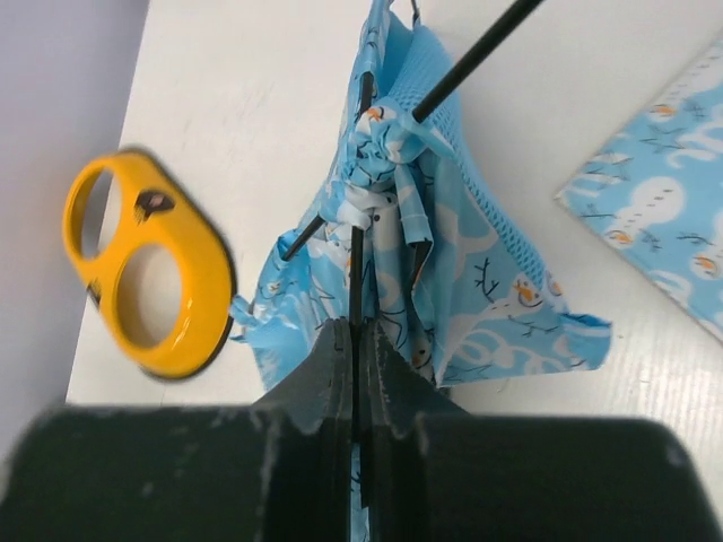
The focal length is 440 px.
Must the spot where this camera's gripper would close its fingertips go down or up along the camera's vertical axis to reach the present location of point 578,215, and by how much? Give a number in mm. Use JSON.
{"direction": "up", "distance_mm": 66}

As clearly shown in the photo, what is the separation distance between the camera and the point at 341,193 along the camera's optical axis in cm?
12.9

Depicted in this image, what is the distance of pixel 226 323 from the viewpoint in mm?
515

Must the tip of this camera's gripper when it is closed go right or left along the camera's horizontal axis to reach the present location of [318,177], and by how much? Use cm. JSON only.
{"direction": "left", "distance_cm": 4.7}

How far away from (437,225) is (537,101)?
0.31 metres

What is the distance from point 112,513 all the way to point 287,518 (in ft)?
0.06

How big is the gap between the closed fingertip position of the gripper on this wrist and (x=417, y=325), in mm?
21

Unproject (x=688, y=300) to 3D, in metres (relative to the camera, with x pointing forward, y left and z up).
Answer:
(0.306, -0.228, -0.017)

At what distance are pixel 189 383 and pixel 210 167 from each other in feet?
0.89

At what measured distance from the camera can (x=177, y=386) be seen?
551 mm

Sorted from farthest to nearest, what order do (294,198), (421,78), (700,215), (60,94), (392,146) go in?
(60,94)
(294,198)
(700,215)
(421,78)
(392,146)

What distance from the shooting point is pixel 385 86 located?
0.528 ft

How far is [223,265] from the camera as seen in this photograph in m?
0.52

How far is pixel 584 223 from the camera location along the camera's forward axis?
1.130ft

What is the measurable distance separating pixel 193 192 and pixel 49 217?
260 millimetres

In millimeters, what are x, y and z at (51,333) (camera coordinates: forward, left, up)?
(680, 485, -88)

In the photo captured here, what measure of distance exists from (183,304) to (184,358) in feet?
0.21

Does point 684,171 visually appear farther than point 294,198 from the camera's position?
No

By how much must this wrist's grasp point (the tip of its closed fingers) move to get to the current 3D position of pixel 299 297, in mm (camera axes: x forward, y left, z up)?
(26, 24, 9)

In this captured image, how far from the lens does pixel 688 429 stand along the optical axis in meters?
0.31

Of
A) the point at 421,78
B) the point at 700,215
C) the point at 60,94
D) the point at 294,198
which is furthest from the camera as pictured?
the point at 60,94

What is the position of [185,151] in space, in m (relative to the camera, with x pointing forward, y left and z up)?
(0.588, 0.237, 0.168)

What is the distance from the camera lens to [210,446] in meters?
0.03

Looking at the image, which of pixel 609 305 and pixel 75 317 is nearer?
pixel 609 305

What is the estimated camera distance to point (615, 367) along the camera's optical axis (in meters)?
0.33

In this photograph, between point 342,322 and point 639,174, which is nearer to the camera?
point 342,322

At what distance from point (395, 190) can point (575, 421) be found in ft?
0.33
